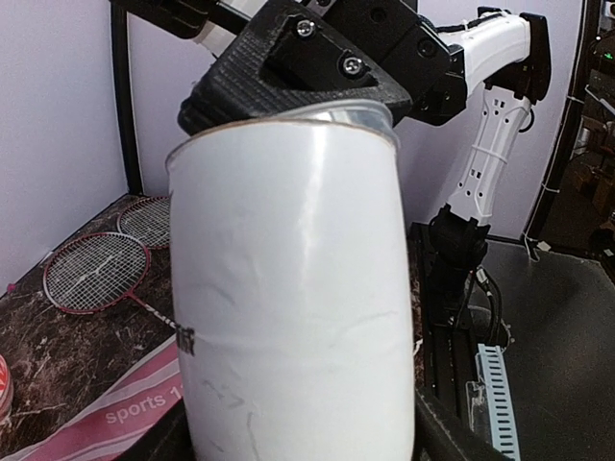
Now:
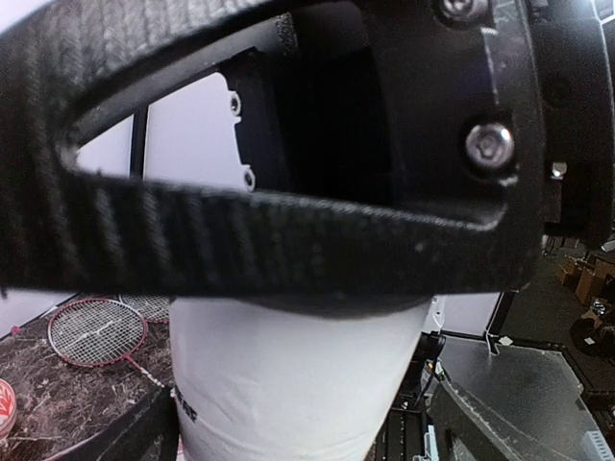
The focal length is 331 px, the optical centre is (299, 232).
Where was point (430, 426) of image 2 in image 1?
[481, 345]
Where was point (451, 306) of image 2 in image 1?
[486, 206]
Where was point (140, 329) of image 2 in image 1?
[143, 260]
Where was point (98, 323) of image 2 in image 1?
[96, 260]
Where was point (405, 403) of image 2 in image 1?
[451, 318]
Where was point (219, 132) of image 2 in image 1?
hidden
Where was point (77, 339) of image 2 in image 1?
[74, 284]
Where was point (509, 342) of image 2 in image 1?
[548, 247]
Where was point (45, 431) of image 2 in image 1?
[48, 400]
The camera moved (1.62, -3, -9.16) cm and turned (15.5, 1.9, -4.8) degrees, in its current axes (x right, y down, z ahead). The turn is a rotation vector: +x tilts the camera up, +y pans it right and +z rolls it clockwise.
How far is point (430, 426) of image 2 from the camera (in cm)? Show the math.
In image 1: (481, 345)
Lens distortion: too large to triangulate
Depth by eye: about 46.0 cm
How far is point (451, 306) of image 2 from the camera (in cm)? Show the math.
In image 1: (486, 206)
Lens distortion: too large to triangulate
Depth by eye: about 75.9 cm
